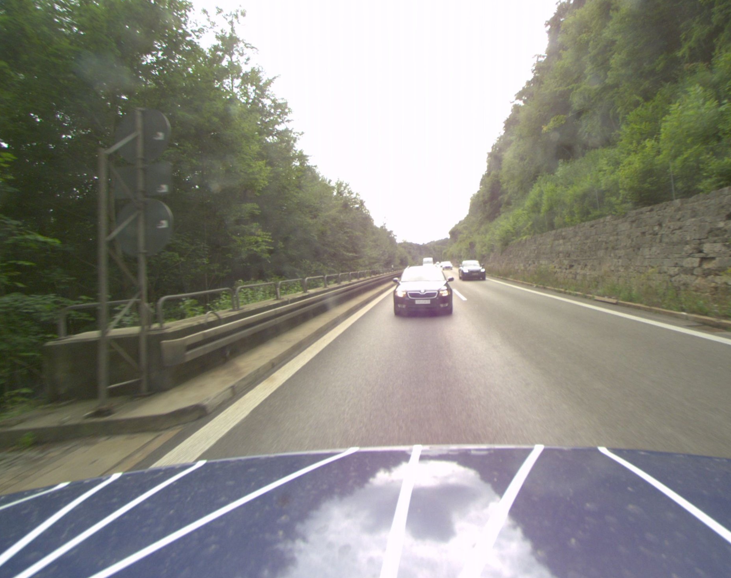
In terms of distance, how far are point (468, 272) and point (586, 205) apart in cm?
1358

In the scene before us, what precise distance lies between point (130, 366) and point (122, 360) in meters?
0.11

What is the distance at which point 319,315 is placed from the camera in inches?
430

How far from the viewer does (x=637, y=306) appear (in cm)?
960

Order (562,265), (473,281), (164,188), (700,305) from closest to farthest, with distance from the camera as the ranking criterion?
(164,188) → (700,305) → (562,265) → (473,281)

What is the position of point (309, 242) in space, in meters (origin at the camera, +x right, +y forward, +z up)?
(-4.12, 29.10, 3.71)

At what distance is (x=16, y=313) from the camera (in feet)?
22.8

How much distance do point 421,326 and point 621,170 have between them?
35.8ft

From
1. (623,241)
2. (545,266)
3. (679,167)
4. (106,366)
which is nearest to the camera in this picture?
(106,366)

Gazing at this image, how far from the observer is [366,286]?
18.4m

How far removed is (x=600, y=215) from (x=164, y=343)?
17.5 metres

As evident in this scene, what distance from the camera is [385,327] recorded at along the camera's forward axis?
9342 mm

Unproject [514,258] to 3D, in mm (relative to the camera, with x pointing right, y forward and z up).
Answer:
(12917, 29319, 2613)

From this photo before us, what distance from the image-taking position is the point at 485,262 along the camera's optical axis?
4532 cm

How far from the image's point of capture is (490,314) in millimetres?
10501

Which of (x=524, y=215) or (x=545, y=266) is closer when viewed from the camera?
(x=545, y=266)

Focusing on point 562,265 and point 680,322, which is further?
point 562,265

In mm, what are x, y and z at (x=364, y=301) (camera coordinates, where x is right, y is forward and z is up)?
(98, 14876, -492)

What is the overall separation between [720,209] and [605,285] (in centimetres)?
402

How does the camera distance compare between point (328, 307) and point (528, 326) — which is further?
point (328, 307)

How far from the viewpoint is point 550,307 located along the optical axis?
1144 centimetres

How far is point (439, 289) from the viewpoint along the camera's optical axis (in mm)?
11783

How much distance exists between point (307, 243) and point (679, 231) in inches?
950
